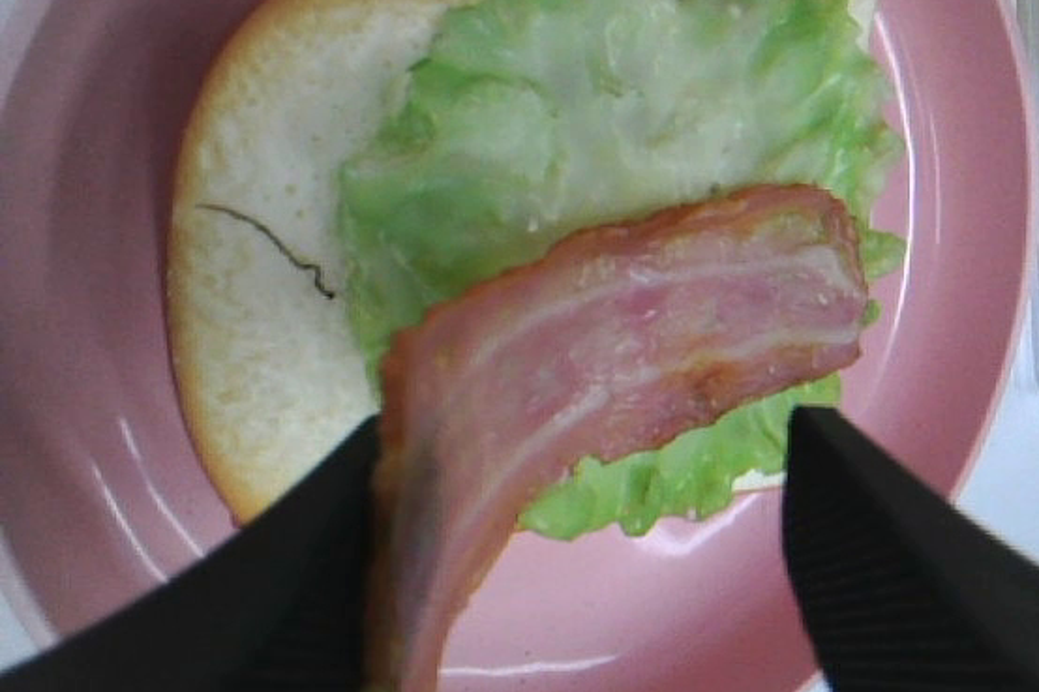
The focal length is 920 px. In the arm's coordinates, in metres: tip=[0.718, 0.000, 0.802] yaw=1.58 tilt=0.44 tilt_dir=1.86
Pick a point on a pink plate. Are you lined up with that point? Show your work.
Pink plate: at (672, 625)
Going straight down, the gripper lands at: (485, 356)
Error right in the picture ≈ 0.051 m
Error up in the picture ≈ -0.080 m
Picture right, in the arm's axes = (cos(yaw), sin(yaw)) = (cos(1.58), sin(1.58)) = (-0.009, 1.000)
Picture up, in the arm's axes = (-sin(yaw), cos(yaw)) = (-1.000, -0.009)
Move = error right × picture right + error up × picture up = 0.051 × (-0.009, 1.000) + (-0.080) × (-1.000, -0.009) = (0.080, 0.052) m
Target = tip + move = (0.718, 0.000) + (0.080, 0.052) = (0.798, 0.052) m
Length of the move = √(0.080² + 0.052²) = 0.095 m
Lined up (within 0.02 m)? 0.095 ≥ 0.02, so no
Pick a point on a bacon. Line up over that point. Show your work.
Bacon: at (715, 329)
Going straight down, the gripper lands at: (485, 356)
Error right in the picture ≈ 0.043 m
Error up in the picture ≈ 0.001 m
Picture right, in the arm's axes = (cos(yaw), sin(yaw)) = (cos(1.58), sin(1.58)) = (-0.009, 1.000)
Picture up, in the arm's axes = (-sin(yaw), cos(yaw)) = (-1.000, -0.009)
Move = error right × picture right + error up × picture up = 0.043 × (-0.009, 1.000) + 0.001 × (-1.000, -0.009) = (-0.001, 0.043) m
Target = tip + move = (0.718, 0.000) + (-0.001, 0.043) = (0.717, 0.043) m
Length of the move = √((-0.001)² + 0.043²) = 0.043 m
Lined up already (within 0.02 m)? 0.043 ≥ 0.02, so no
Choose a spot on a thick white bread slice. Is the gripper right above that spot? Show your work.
Thick white bread slice: at (302, 85)
Going straight down, the gripper lands at: (485, 356)
Error right in the picture ≈ -0.028 m
Error up in the picture ≈ 0.046 m
Picture right, in the arm's axes = (cos(yaw), sin(yaw)) = (cos(1.58), sin(1.58)) = (-0.009, 1.000)
Picture up, in the arm's axes = (-sin(yaw), cos(yaw)) = (-1.000, -0.009)
Move = error right × picture right + error up × picture up = -0.028 × (-0.009, 1.000) + 0.046 × (-1.000, -0.009) = (-0.046, -0.028) m
Target = tip + move = (0.718, 0.000) + (-0.046, -0.028) = (0.672, -0.028) m
Length of the move = √((-0.046)² + (-0.028)²) = 0.054 m
Lined up (within 0.02 m)? 0.054 ≥ 0.02, so no
